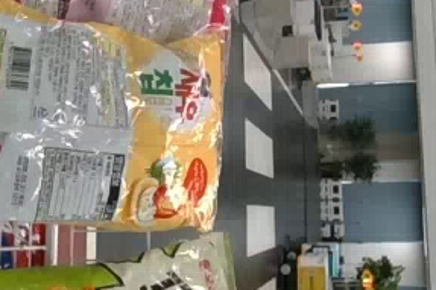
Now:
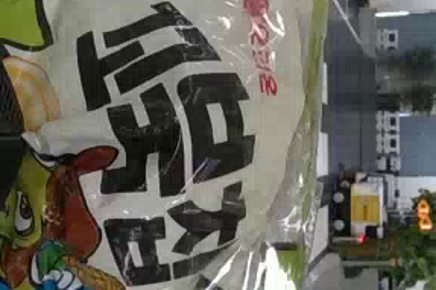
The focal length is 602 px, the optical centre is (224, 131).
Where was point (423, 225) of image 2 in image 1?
out of view
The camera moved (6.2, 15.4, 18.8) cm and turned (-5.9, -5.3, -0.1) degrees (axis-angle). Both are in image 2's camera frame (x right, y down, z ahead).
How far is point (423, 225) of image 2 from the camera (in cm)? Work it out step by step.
Match in image 1: out of view, so can't triangulate
Estimated depth: about 706.6 cm
